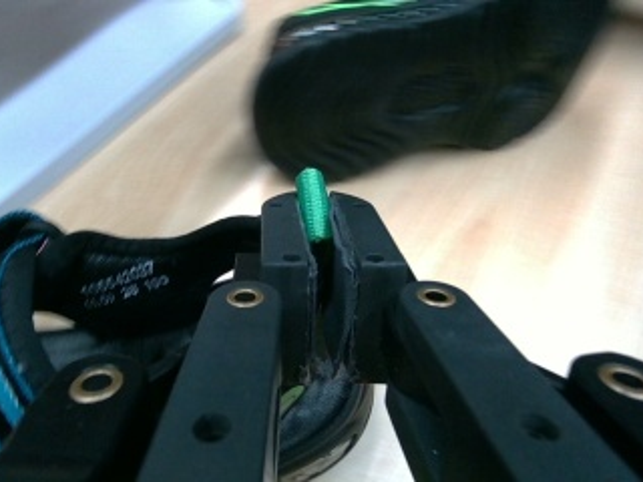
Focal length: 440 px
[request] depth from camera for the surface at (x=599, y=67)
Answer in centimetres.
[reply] 29.7 centimetres.
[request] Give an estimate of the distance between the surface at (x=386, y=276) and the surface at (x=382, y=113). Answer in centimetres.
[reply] 12.7 centimetres.
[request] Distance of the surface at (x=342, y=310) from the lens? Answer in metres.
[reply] 0.087 metres.
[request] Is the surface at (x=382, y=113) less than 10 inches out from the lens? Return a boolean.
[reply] True
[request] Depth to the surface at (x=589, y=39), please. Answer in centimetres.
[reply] 21.1 centimetres.
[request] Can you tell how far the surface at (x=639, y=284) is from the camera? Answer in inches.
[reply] 8.1 inches.
